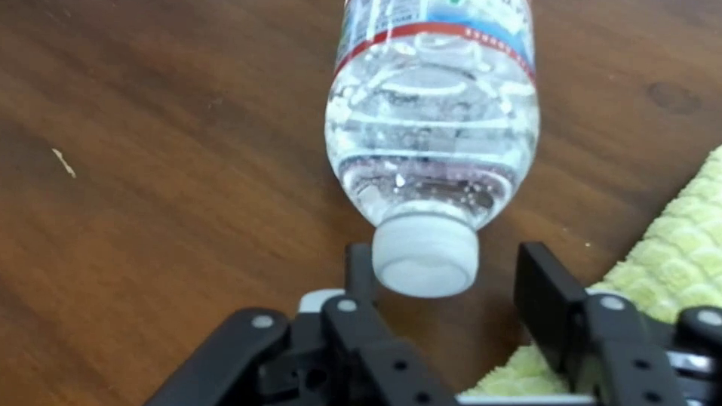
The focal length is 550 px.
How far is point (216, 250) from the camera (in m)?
0.183
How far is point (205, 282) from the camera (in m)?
0.176
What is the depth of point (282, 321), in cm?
11.8
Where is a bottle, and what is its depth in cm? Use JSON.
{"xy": [431, 106], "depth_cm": 14.0}
